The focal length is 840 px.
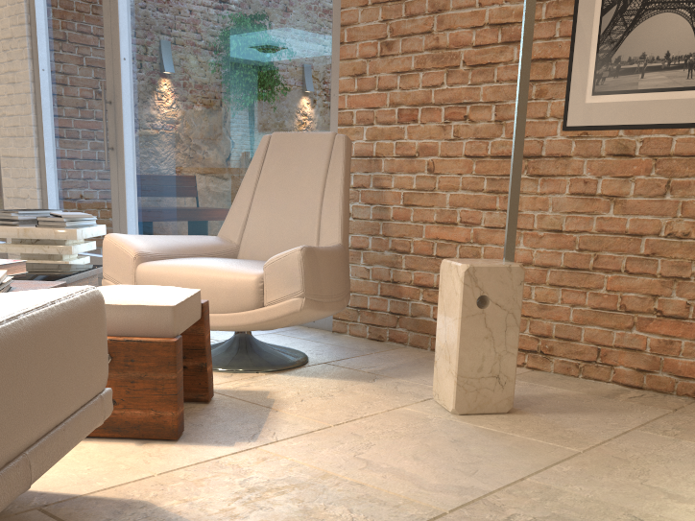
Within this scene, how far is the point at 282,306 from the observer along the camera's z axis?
3.19 m

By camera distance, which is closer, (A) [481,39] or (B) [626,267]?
(B) [626,267]

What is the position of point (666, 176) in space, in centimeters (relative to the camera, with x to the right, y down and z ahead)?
(119, -30, 327)

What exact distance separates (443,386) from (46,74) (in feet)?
14.9

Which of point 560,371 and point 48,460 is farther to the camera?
point 560,371

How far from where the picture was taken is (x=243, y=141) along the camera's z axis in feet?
16.3

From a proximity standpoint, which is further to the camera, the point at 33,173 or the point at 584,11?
the point at 33,173

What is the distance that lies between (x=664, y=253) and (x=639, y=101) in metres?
0.57

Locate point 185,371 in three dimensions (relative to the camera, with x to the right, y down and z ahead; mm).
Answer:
(-566, 386, 2902)

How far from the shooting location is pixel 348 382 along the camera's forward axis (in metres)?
3.32

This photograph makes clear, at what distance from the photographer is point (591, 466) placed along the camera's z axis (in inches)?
92.5

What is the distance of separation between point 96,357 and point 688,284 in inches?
89.5

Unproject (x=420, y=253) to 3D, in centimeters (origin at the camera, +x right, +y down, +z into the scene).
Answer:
(35, -3, 403)

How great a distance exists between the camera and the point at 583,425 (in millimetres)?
2782

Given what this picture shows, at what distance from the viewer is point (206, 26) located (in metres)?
5.11

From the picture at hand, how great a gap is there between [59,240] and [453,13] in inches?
90.5

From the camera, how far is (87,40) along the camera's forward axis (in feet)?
19.5

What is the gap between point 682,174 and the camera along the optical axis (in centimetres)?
323

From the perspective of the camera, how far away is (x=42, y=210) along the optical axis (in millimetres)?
4715

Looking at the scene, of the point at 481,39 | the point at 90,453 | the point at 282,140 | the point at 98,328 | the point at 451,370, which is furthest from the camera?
the point at 282,140

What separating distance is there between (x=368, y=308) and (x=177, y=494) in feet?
7.63

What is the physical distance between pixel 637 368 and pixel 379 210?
1.47 metres

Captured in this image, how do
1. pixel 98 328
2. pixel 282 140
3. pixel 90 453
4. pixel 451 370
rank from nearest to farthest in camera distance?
pixel 98 328 < pixel 90 453 < pixel 451 370 < pixel 282 140
